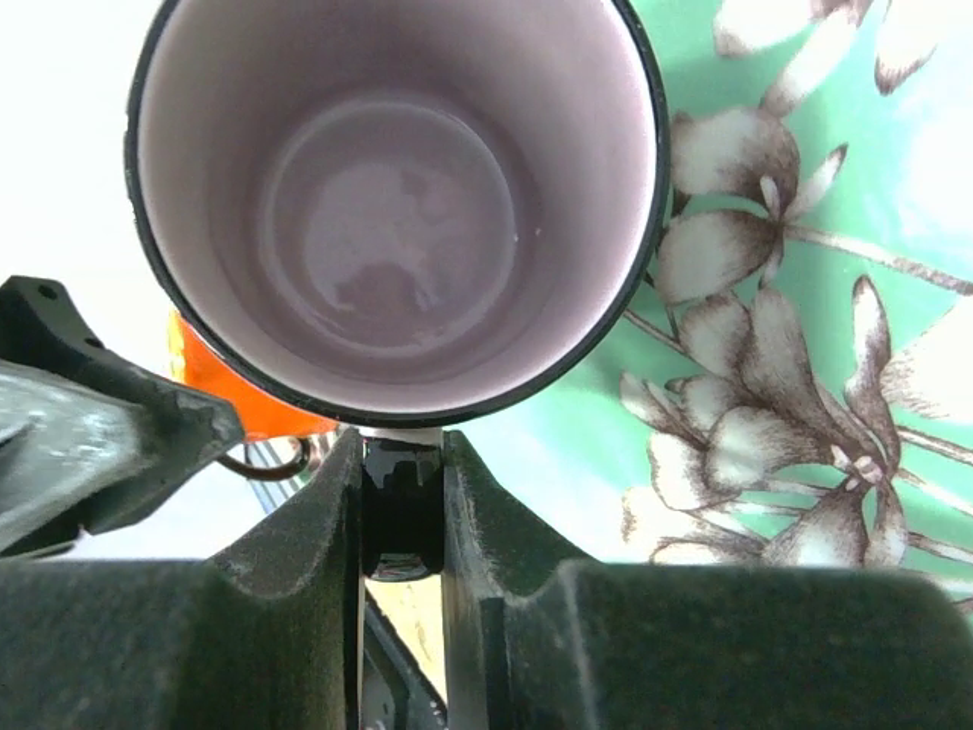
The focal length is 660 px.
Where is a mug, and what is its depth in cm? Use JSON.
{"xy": [397, 155], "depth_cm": 15.1}
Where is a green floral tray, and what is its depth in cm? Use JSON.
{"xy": [795, 425], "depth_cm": 12.4}
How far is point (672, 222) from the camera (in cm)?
14.5
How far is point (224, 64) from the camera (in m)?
0.119
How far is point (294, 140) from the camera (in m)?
0.147
